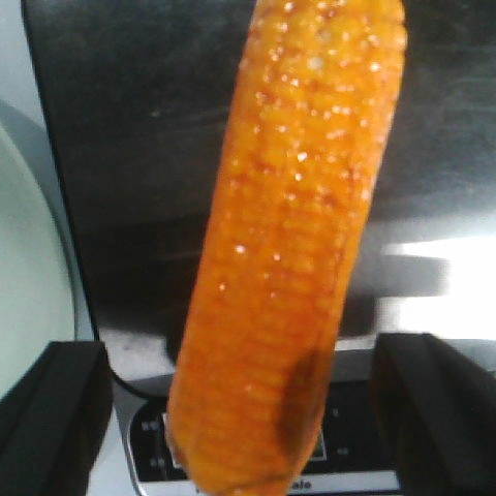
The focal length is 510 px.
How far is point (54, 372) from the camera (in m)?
0.097
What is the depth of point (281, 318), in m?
0.111
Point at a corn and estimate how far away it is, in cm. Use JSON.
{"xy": [319, 80], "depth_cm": 10.3}
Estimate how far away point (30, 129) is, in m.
0.190
